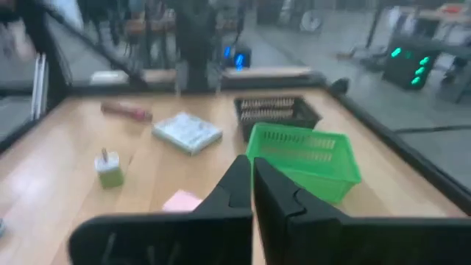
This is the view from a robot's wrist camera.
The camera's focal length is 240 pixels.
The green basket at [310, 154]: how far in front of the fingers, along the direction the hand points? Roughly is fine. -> 27 cm
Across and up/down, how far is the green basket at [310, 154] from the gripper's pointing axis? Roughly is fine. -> Right by 12 cm, down by 12 cm
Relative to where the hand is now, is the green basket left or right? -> Right
